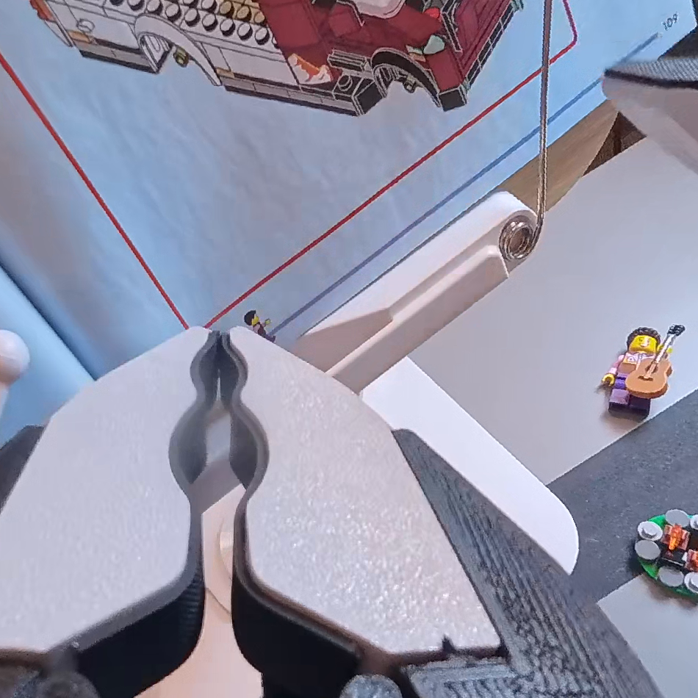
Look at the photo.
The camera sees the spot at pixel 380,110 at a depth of 0.142 m.
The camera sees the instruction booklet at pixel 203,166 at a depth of 0.120 m.
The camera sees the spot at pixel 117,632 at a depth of 0.060 m.
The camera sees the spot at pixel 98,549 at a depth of 0.068 m.
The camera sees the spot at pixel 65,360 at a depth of 0.116 m.
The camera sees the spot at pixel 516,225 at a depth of 0.164 m.
